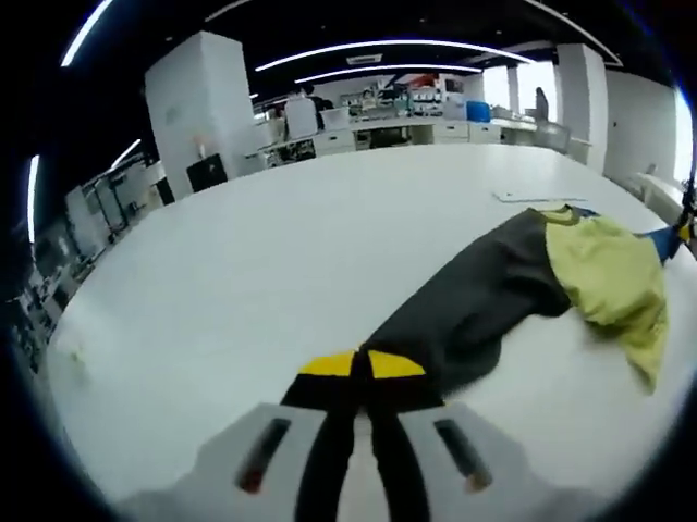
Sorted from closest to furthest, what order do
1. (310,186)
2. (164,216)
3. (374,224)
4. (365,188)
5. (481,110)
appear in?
(374,224) → (365,188) → (310,186) → (164,216) → (481,110)

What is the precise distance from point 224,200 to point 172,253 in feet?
0.991

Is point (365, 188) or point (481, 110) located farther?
point (481, 110)

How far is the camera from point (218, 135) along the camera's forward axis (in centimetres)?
180.8

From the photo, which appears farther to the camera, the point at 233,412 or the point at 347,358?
the point at 233,412

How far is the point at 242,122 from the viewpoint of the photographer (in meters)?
2.215

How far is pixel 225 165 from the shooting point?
201.5cm

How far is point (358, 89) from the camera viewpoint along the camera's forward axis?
5243mm

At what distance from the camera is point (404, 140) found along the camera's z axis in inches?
115.86

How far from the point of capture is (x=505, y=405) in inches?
4.70

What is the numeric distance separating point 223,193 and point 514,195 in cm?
93.6

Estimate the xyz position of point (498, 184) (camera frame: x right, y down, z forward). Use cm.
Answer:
(31.8, -16.4, 43.8)

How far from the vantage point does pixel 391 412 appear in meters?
0.063

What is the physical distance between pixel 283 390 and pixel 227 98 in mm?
2934

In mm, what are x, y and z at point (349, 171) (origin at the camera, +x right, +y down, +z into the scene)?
(-28, -247, 639)

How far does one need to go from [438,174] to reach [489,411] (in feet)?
1.704

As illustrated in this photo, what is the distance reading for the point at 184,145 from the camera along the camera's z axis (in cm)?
178.0
